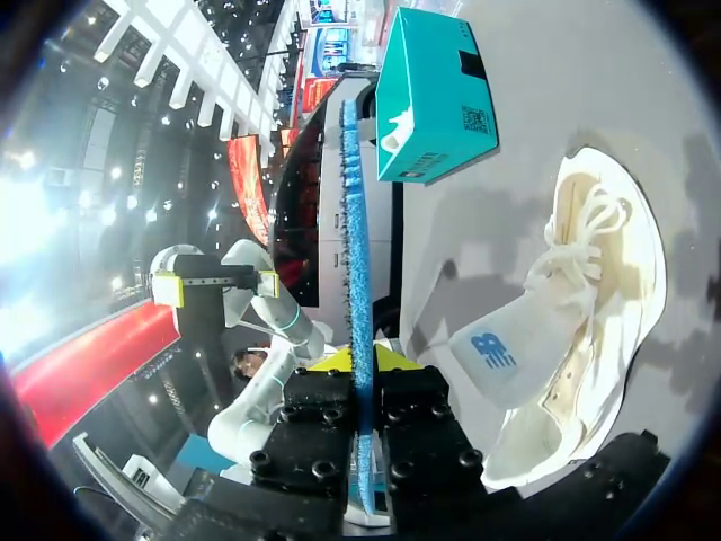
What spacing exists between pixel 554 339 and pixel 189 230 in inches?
245.56

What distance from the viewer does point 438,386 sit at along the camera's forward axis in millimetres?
73

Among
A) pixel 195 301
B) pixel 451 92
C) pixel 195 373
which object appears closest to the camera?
pixel 195 301

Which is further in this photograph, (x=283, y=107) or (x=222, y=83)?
(x=283, y=107)

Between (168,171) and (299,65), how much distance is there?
5.178 metres

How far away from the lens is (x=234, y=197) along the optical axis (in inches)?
223.87

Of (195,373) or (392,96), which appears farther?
(195,373)

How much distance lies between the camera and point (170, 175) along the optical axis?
3752 millimetres

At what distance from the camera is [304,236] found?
2.631m

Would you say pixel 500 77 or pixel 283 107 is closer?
pixel 500 77

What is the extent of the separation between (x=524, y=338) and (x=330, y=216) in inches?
101.43

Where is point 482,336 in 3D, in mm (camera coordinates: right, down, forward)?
(63, 42, 113)

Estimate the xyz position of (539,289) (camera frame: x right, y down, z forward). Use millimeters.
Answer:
(109, 19, 121)

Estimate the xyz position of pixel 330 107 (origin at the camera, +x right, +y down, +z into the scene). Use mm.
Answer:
(-413, -1804, 2417)

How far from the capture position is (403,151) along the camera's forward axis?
37.1 centimetres

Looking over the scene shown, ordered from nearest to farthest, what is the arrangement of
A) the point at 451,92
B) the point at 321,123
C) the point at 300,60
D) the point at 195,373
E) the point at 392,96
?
the point at 451,92, the point at 392,96, the point at 321,123, the point at 195,373, the point at 300,60

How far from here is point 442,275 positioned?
1.808 ft

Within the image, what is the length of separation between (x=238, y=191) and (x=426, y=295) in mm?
6358

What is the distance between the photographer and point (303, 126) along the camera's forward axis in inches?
95.19

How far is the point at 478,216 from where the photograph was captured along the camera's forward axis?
380 millimetres

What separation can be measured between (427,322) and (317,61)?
7.918m

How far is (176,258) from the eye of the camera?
0.220 m

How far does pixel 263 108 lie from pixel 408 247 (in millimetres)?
7556
